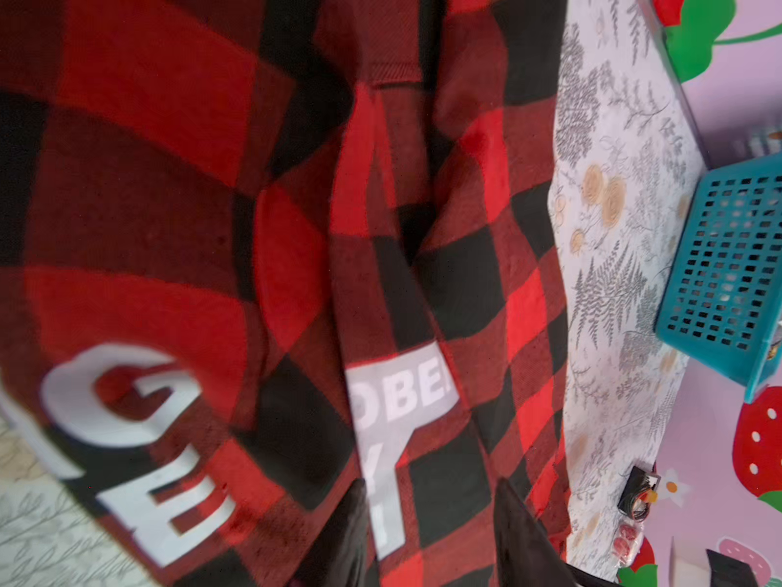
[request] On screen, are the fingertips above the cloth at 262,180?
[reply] No
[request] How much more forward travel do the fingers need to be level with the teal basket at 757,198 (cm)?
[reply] 27.9 cm
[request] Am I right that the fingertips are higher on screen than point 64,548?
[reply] Yes
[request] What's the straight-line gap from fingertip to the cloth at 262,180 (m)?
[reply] 0.105 m
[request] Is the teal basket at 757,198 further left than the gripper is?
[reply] No
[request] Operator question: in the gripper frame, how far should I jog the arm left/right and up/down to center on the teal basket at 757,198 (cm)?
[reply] Right by 33.3 cm / up by 2.8 cm
